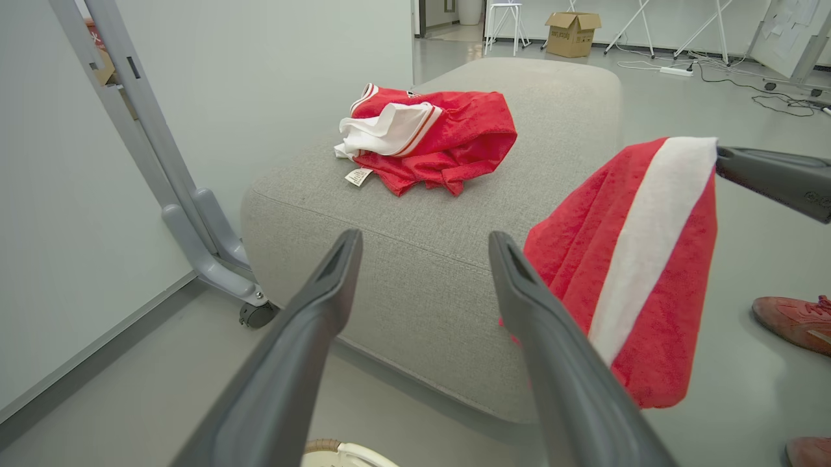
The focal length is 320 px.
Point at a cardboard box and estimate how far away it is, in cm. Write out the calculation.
Location: (571, 32)
Edge pixels: (549, 32), (593, 37)
Size in pixels = sqrt((593 - 549)**2 + (37 - 32)**2) = 44 px
True size ~ 39.5 cm
Depth = focal length * true size / size in pixels = 320 * 39.5 / 44 = 287.3 cm
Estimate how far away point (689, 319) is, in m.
0.18
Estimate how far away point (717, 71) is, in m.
2.49
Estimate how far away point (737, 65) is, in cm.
256.9
